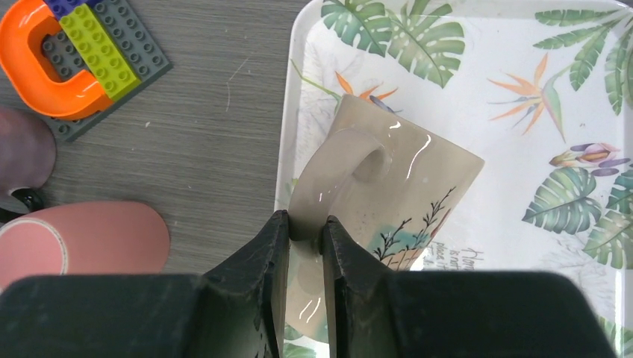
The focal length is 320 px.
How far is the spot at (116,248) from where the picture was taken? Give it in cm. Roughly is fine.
24 cm
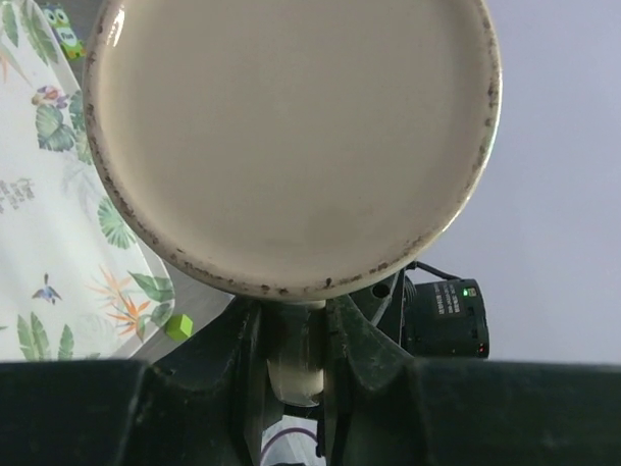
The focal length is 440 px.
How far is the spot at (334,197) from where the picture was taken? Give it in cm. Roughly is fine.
8 cm
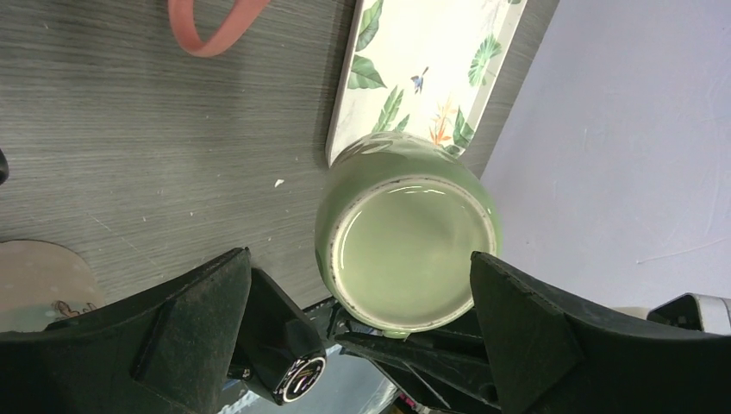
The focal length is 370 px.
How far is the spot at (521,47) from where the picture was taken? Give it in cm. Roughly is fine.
60 cm
